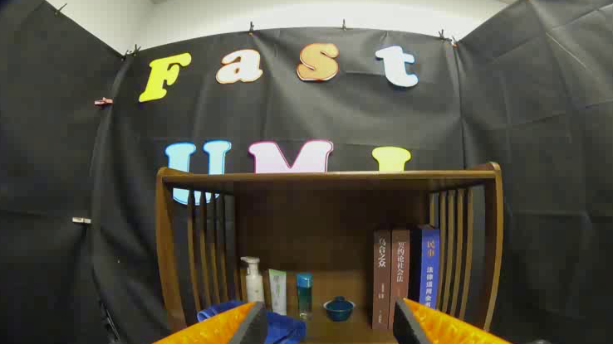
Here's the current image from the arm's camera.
From where the picture was taken, the surface at (411, 109) is about 1149 mm away.
From where the picture was taken, the pump bottle at (252, 281) is about 600 mm away.
From where the picture was taken, the small blue lidded bowl at (339, 308) is about 546 mm away.
From where the picture was taken, the surface at (447, 76) is about 1204 mm away.
From where the picture was taken, the blue cloth at (281, 332) is about 415 mm away.
From where the picture was taken, the top shelf at (326, 176) is about 395 mm away.
Comparing the surface at (375, 222) with the surface at (198, 170), the nearer to the camera is the surface at (375, 222).
Measured from the camera, the closer of the surface at (513, 196) and the surface at (306, 91) is the surface at (513, 196).
